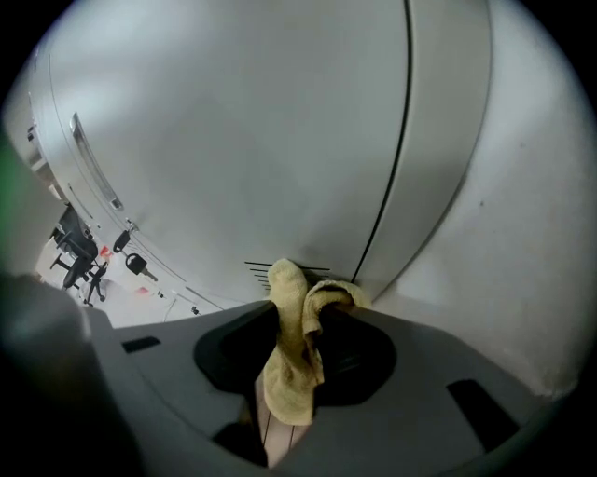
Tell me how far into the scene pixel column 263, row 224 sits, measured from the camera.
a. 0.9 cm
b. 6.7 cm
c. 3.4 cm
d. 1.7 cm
b
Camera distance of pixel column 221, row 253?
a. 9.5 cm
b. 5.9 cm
a
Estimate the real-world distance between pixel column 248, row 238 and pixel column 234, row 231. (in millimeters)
9 mm.
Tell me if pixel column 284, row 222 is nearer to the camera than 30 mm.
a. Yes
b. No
b
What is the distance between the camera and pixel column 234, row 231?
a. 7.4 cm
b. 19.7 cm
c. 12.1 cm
a
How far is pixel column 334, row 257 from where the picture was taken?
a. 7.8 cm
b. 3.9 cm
a
